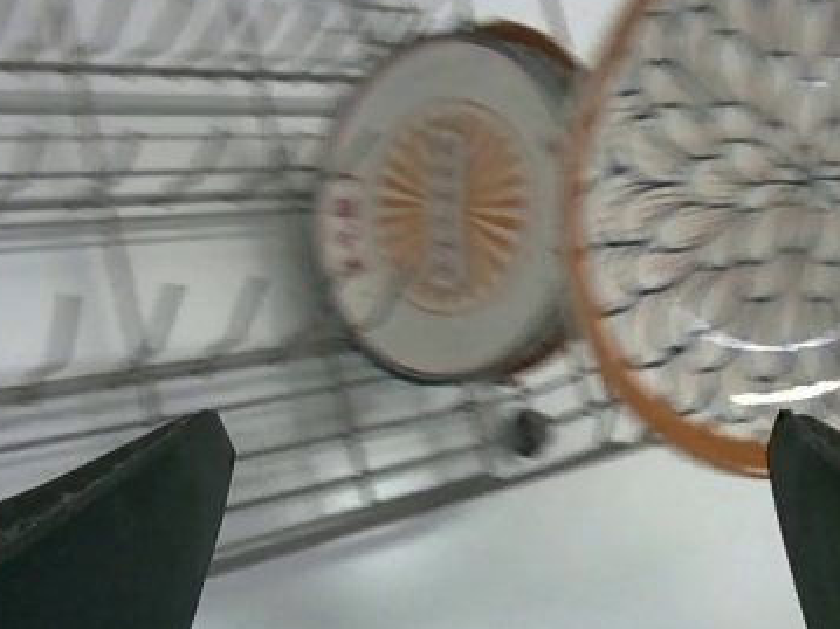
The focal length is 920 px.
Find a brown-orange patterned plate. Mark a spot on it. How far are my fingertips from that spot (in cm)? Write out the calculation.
Where the fingertips would meet: pixel (493, 436), depth: about 14.9 cm
Brown-orange patterned plate: pixel (436, 213), depth: about 54.1 cm
Ahead = object depth - fingertip depth = 54.1 - 14.9 = 39.2 cm
Right of the fingertips: about -5.1 cm
Down from the fingertips: about -8.2 cm
Straight-line distance = sqrt(ahead^2 + right^2 + down^2) = sqrt(39.2^2 + (-5.1)^2 + (-8.2)^2) = 40.4 cm
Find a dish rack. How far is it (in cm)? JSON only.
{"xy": [71, 50], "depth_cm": 55.2}
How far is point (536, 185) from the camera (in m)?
0.498
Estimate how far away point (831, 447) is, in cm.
12.1
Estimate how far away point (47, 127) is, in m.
0.530
